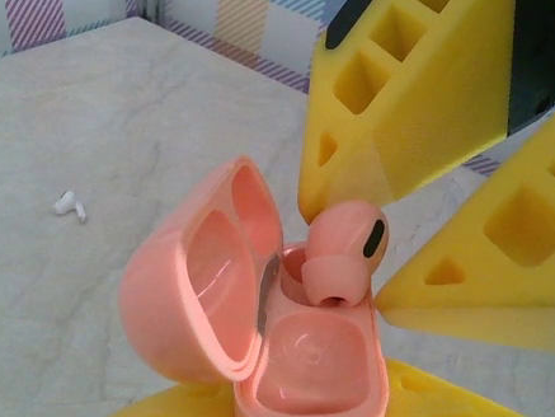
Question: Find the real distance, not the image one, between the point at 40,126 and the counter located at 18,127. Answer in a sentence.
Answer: The point at 40,126 and the counter located at 18,127 are 0.020 meters apart.

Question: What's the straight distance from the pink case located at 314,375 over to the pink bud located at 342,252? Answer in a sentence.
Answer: Taking depth into account, the pink case located at 314,375 and the pink bud located at 342,252 are 0.024 meters apart.

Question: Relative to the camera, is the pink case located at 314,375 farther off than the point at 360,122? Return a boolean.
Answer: false

